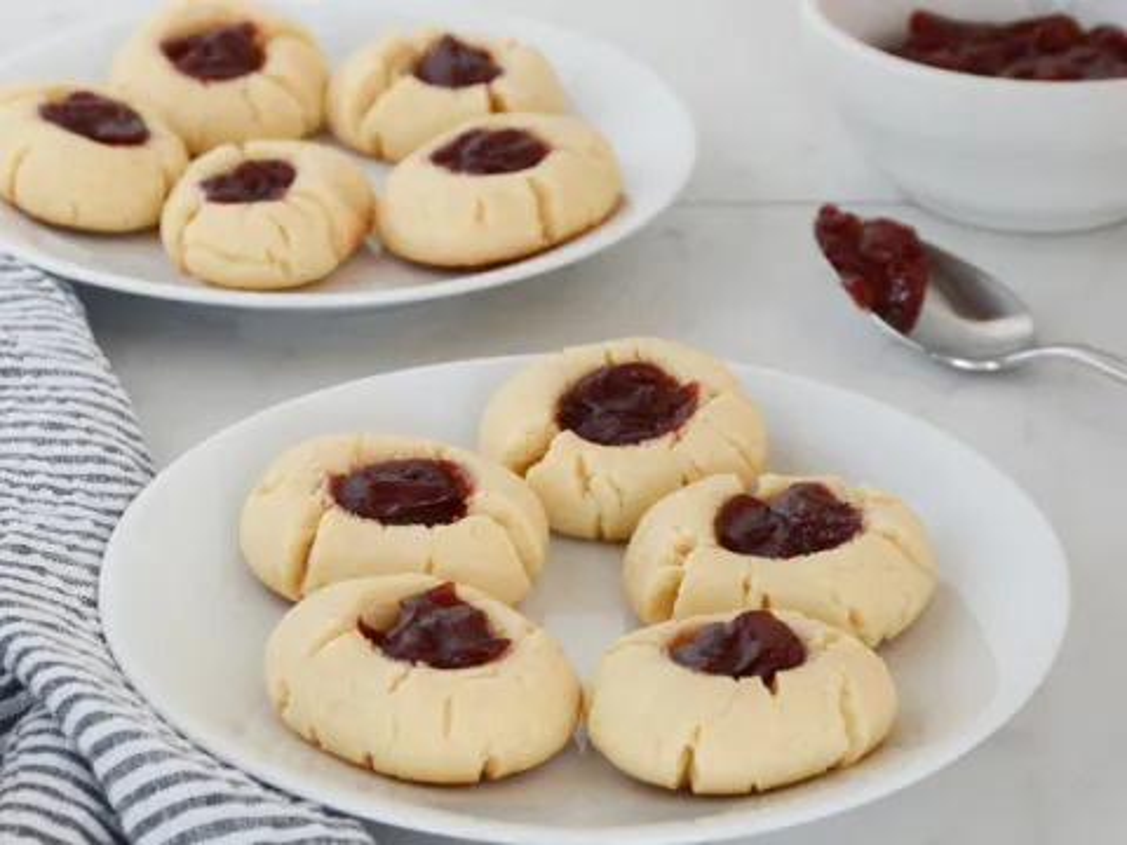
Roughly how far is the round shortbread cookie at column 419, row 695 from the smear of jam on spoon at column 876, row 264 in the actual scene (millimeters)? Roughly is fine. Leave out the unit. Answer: 188
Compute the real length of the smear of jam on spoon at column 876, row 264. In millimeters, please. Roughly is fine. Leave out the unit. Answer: 30
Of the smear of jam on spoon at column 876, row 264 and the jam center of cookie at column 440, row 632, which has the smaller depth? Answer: jam center of cookie
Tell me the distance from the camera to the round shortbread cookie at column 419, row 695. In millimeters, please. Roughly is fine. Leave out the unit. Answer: 479
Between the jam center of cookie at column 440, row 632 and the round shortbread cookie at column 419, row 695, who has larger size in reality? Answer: round shortbread cookie
